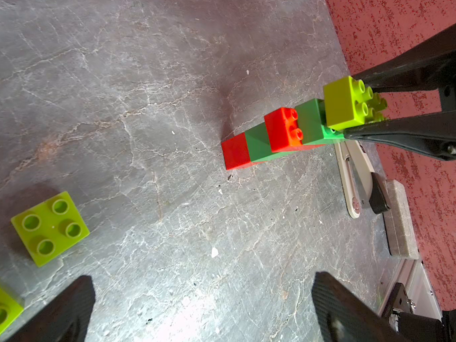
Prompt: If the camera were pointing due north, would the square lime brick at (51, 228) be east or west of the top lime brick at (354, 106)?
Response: west

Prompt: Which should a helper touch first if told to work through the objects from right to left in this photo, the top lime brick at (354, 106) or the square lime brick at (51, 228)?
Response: the top lime brick

